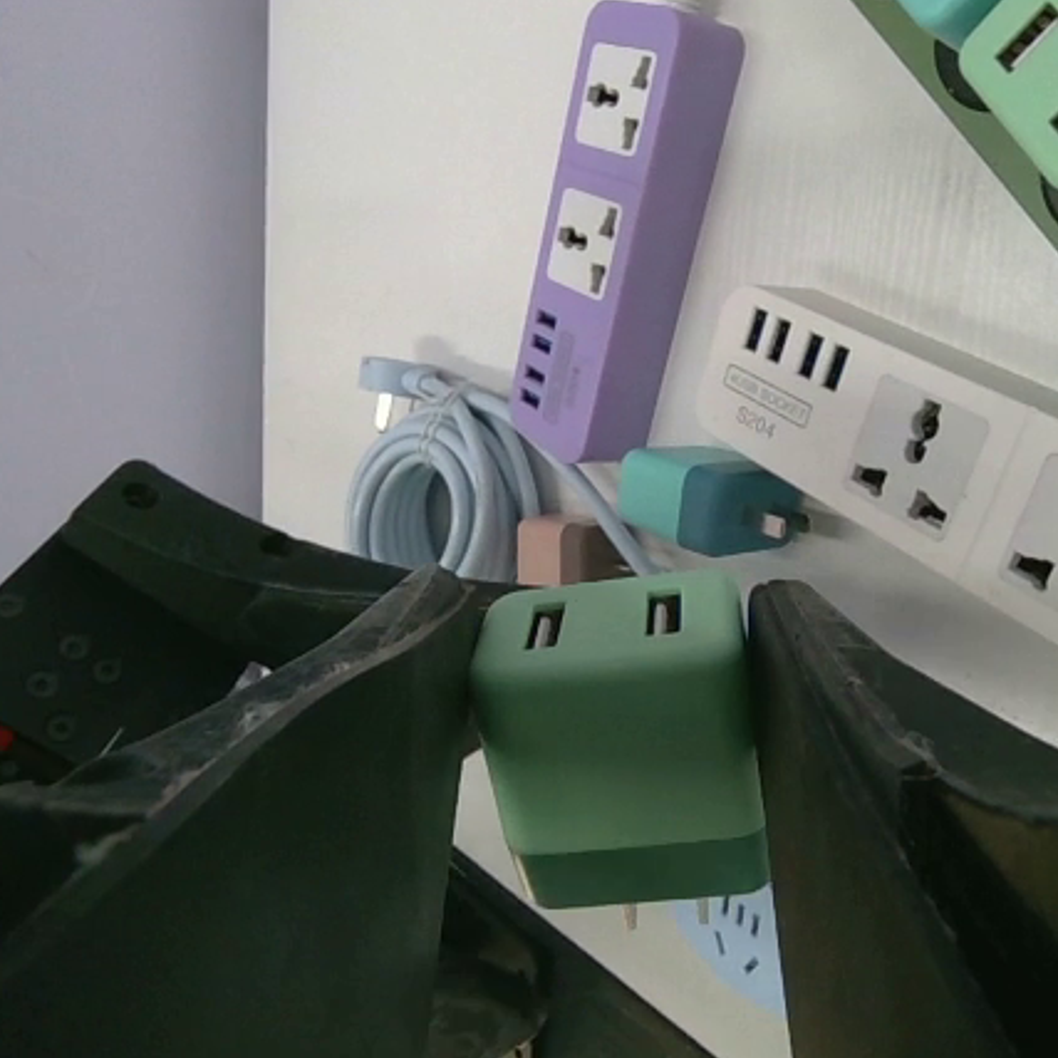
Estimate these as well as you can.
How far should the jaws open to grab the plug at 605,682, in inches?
Roughly 1.4in.
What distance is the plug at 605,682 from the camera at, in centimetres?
Roughly 12.7cm.
